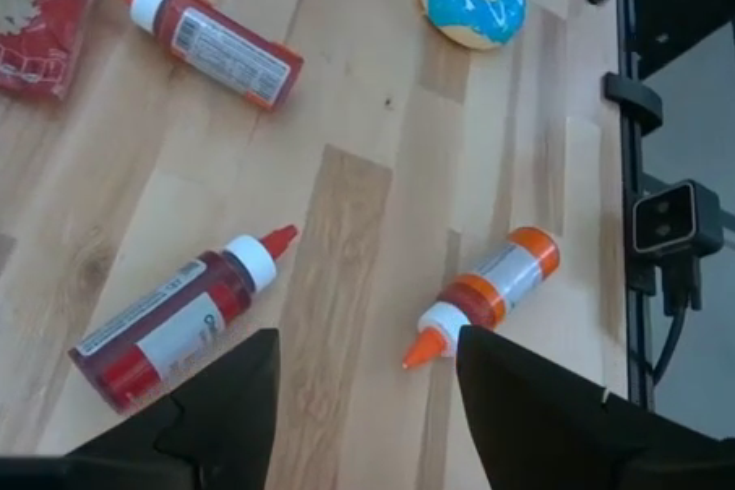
If a push sent the blue donut sliding away from the red sauce bottle at column 250, row 64, which direction would it head from the camera's viewpoint, left or right?
right
If I exchange the positions of the red sauce bottle at column 250, row 64 and the small orange-capped bottle at column 484, row 292, which way does the red sauce bottle at column 250, row 64 travel in this photo, right or left?
right
Which side edge, right or left, could the blue donut reach only after the longer sideways trip?
left
Is the pixel column number of the small orange-capped bottle at column 484, row 292 higher than that of the image's centre column?
yes
In top-left-origin pixel coordinates, is the y of the blue donut minus the y of the small orange-capped bottle at column 484, row 292 negative or positive?
negative
